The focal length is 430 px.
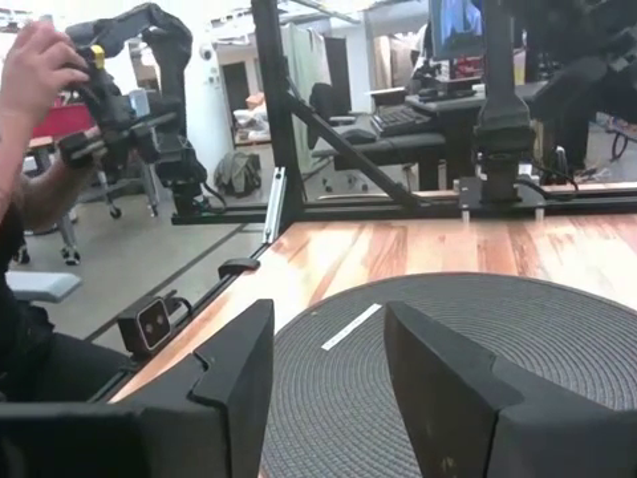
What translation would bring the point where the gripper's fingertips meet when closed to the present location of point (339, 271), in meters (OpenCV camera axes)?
(0.024, 0.026, 0.496)

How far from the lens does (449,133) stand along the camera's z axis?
1.25m

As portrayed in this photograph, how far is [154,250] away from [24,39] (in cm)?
309.4

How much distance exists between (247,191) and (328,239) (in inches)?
182.47

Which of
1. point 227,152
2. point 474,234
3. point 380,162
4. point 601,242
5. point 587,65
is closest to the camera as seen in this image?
point 587,65

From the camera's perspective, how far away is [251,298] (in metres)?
0.56

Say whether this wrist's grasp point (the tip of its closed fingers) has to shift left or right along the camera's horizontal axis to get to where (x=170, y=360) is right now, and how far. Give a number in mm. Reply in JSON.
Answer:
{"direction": "left", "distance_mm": 158}

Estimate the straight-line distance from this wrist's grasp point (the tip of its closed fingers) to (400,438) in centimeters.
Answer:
24.2

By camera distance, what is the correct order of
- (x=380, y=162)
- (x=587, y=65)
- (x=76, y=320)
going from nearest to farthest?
(x=587, y=65), (x=380, y=162), (x=76, y=320)

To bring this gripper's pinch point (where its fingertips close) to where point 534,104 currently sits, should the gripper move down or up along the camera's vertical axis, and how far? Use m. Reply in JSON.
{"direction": "up", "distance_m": 0.152}

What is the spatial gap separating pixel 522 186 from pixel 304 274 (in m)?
0.42

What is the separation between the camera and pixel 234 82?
486.3 centimetres

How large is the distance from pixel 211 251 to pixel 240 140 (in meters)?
2.28

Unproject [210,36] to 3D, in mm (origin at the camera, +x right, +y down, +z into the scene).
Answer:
(-1199, -2237, 4703)

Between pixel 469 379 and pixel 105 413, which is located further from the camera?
pixel 469 379

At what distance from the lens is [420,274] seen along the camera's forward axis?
21.84 inches

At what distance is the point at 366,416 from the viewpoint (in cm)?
33.5

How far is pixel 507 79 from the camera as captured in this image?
66.6 centimetres

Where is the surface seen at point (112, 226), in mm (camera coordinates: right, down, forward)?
(-2066, -127, 4193)

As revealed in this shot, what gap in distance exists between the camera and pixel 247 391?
71mm

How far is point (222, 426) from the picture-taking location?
0.185ft

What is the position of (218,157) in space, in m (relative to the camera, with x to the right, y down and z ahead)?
(-1.206, -0.978, 5.124)

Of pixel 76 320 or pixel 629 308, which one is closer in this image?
pixel 629 308

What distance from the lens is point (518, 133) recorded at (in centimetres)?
67.1

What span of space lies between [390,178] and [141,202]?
4792mm

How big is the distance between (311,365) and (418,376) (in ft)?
1.08

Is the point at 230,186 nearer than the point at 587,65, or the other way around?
the point at 587,65
